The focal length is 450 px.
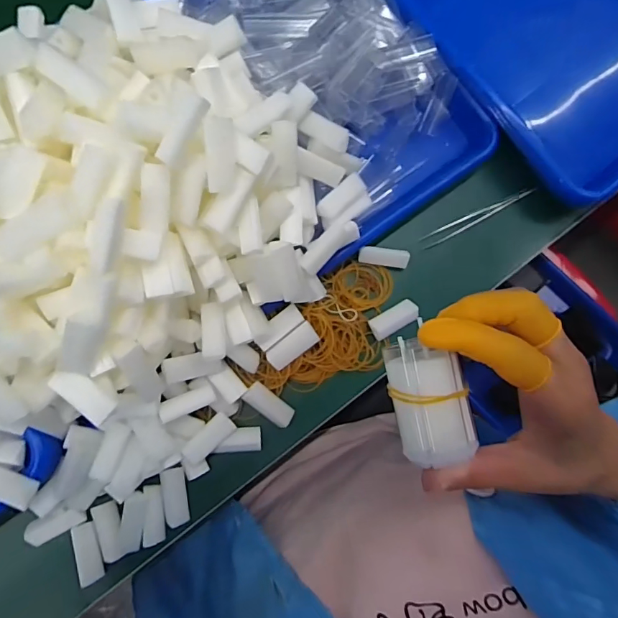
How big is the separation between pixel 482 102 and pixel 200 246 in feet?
1.006

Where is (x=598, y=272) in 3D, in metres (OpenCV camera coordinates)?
(0.883, -0.111, 1.387)

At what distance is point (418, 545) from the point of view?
283mm

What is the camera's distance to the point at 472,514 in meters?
0.288

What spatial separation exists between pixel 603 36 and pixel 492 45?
6.67 inches

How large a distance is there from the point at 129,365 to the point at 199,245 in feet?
0.317

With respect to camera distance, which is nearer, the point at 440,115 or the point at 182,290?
the point at 182,290

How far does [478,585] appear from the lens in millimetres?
254

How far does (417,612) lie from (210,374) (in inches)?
8.75

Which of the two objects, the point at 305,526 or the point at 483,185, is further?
the point at 483,185

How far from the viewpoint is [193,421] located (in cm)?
39.1

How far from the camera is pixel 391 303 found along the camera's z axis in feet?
1.412

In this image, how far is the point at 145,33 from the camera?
13.18 inches

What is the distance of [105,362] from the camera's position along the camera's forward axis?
1.017ft

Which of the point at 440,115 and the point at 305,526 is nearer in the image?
the point at 305,526

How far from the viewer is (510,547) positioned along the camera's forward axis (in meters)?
0.268

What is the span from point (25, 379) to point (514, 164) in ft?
1.543

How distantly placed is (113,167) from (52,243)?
0.202 ft

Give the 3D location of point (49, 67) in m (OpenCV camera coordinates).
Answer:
(-0.164, -0.153, 0.287)

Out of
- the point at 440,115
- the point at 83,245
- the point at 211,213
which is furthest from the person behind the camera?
the point at 440,115

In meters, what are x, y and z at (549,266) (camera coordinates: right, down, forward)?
(0.367, -0.064, 0.695)

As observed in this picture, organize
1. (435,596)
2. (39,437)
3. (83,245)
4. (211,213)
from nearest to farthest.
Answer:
(435,596) < (83,245) < (211,213) < (39,437)

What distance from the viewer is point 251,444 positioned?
1.320ft
